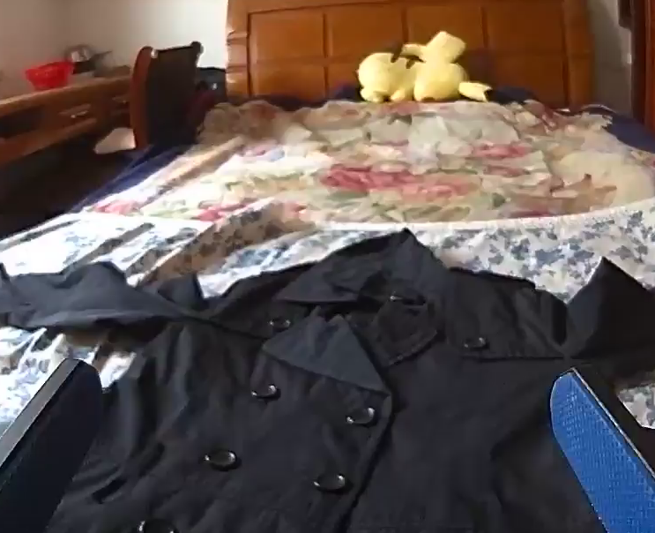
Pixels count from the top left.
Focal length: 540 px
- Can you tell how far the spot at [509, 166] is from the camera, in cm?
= 125.9
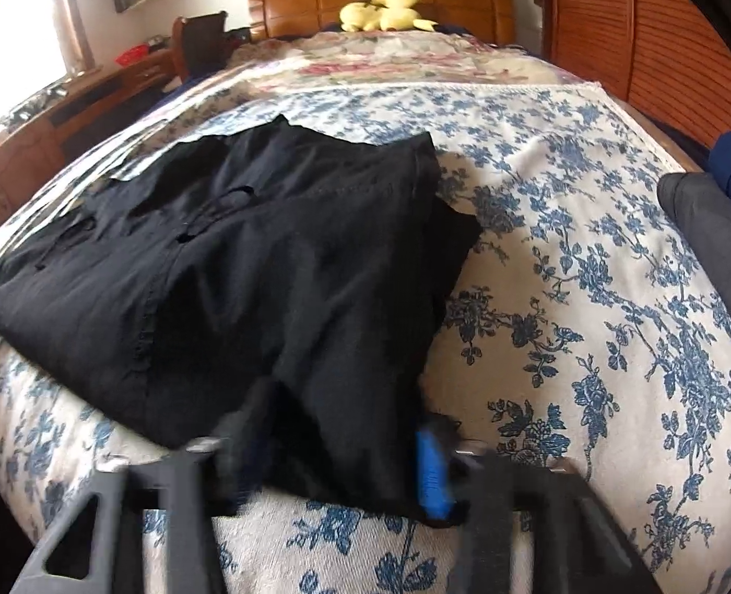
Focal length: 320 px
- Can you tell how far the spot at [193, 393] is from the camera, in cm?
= 11.9
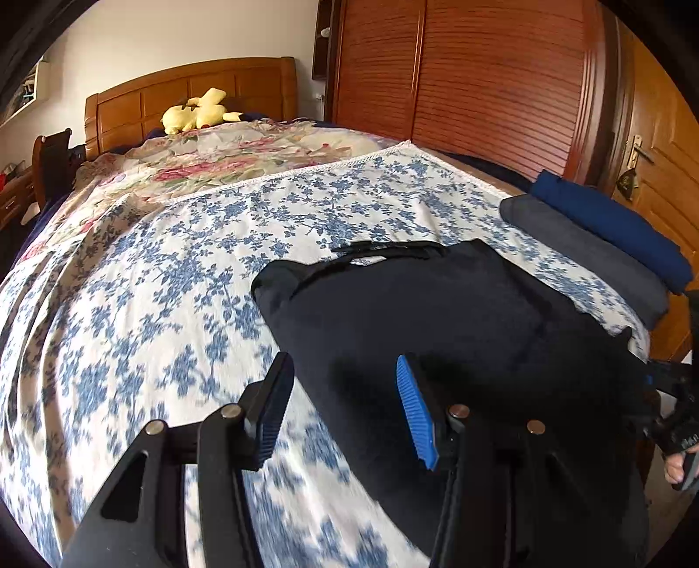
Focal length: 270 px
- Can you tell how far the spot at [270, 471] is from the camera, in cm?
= 14.0
